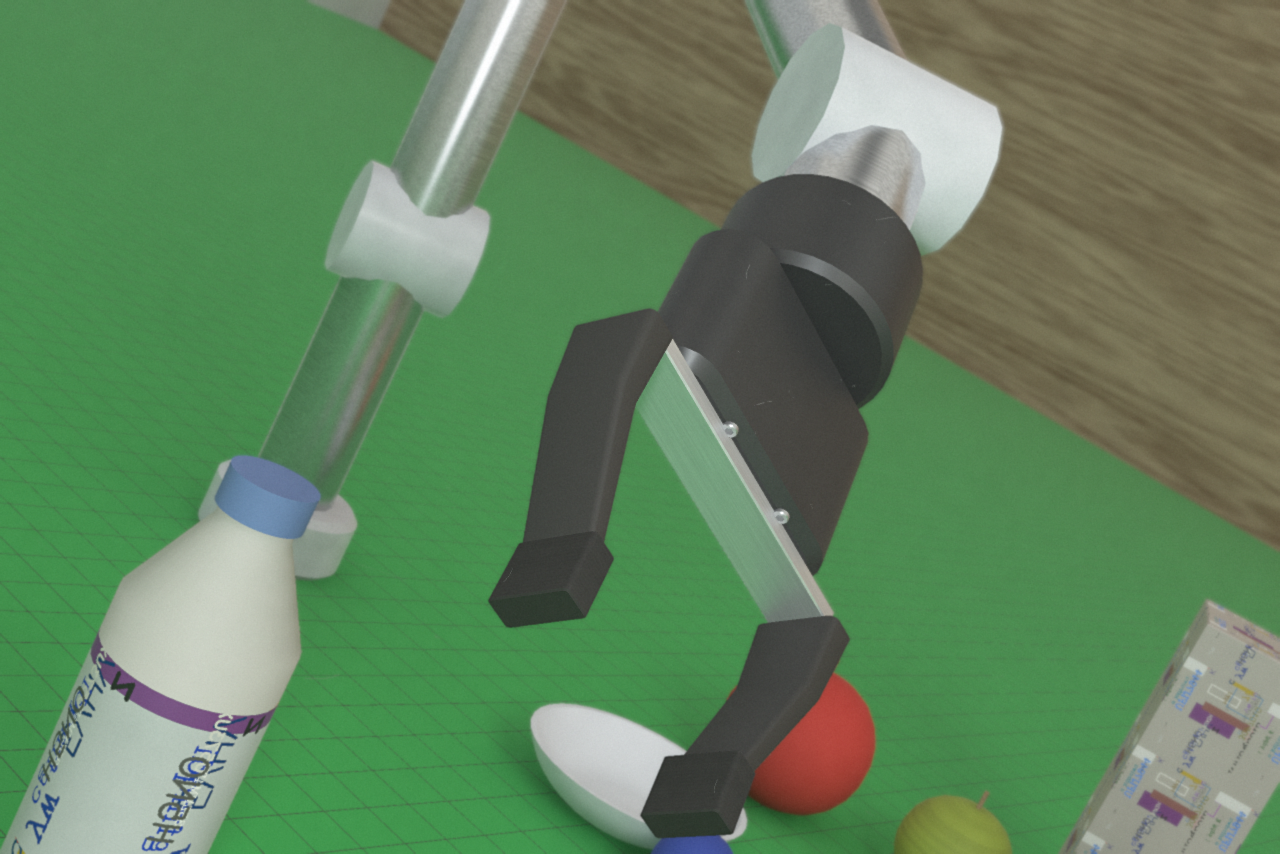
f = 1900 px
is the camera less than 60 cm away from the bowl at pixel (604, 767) No.
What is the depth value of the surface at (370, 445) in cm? Approx. 129.4 cm.
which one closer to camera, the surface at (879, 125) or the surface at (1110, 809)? The surface at (879, 125).
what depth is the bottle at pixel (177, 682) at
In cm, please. Approx. 57.5 cm.
